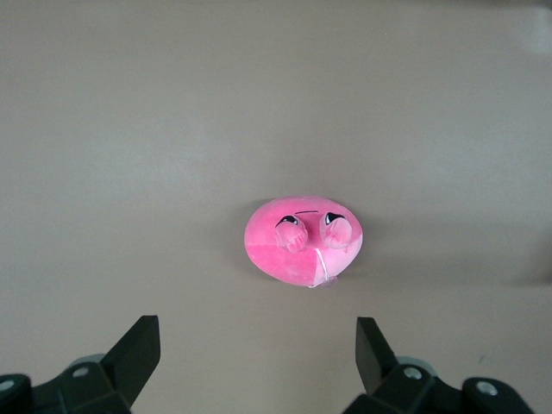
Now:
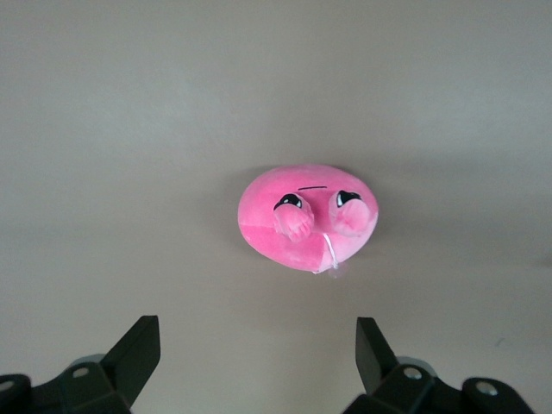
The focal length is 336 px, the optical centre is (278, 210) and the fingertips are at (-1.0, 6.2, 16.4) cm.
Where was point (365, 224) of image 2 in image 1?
[349, 238]
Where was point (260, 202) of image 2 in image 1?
[263, 224]
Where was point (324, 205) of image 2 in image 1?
[316, 225]
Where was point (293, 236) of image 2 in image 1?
[291, 246]
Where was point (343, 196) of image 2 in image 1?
[331, 216]
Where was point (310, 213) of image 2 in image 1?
[305, 229]
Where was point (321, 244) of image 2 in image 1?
[314, 258]
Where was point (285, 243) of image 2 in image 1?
[285, 258]
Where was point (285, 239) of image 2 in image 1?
[284, 253]
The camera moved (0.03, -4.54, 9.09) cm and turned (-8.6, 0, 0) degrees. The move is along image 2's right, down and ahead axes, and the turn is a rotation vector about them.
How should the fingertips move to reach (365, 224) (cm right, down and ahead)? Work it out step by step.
In image 1: (349, 238)
Lens distortion: small
Without the rotation = (349, 238) rotated by (8.6, 0, 0) degrees = (349, 187)
Parallax in y = 187 - 224 = -37 px
Pixels from centre = 187 - 210 = -23 px
Depth = (focal length * move down - pixels from centre * move ahead) / parallax = (336 * (-4.54) - (-23) * 9.09) / (-37) = (-1525.44 - (-209.07)) / (-37) = -1316.37 / (-37) = 35.6 cm
Right of the camera = (x - centre x) * depth / focal length = (365 - 278) * 35.6 / 336 = 9.2 cm
Down from the camera = (y - centre y) * depth / focal length = (224 - 210) * 35.6 / 336 = 1.5 cm
From the fingertips = (right, down, depth) - fingertips = (9.2, 1.5, 35.6) - (-1.0, 6.2, 16.4) = (10.2, -4.7, 19.2) cm
If I closed now, would that point be between the fingertips? no
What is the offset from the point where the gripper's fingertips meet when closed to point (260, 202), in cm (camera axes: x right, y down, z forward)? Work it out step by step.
In image 1: (263, 224)
Lens distortion: small
Without the rotation = (263, 224) rotated by (8.6, 0, 0) degrees = (263, 173)
Parallax in y = 173 - 202 = -29 px
Pixels from centre = 173 - 210 = -37 px
Depth = (focal length * move down - pixels from centre * move ahead) / parallax = (336 * (-4.54) - (-37) * 9.09) / (-29) = (-1525.44 - (-336.33)) / (-29) = -1189.11 / (-29) = 41.0 cm
Right of the camera = (x - centre x) * depth / focal length = (260 - 278) * 41.0 / 336 = -2.2 cm
Down from the camera = (y - centre y) * depth / focal length = (202 - 210) * 41.0 / 336 = -1.0 cm
From the fingertips = (right, down, depth) - fingertips = (-2.2, -1.0, 41.0) - (-1.0, 6.2, 16.4) = (-1.2, -7.2, 24.6) cm
If I closed now, would that point be between the fingertips? no
